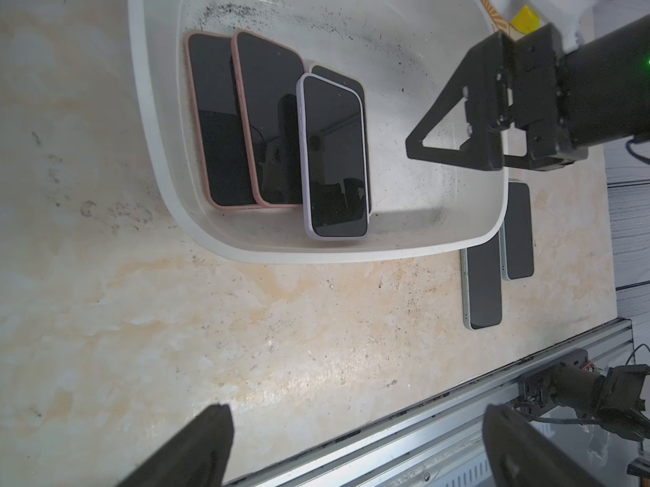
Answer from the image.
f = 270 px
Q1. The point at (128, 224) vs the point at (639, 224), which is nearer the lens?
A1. point at (128, 224)

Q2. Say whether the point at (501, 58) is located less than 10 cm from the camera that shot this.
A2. no

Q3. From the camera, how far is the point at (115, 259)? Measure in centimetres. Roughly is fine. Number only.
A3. 24

